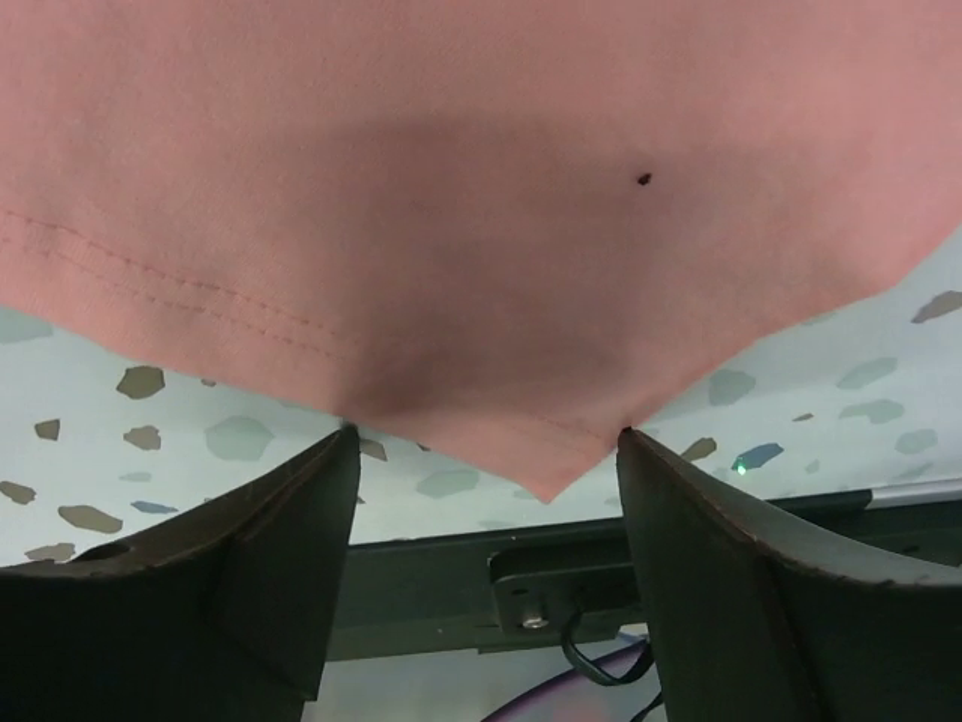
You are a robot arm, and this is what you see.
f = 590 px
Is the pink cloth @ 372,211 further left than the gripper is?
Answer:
yes
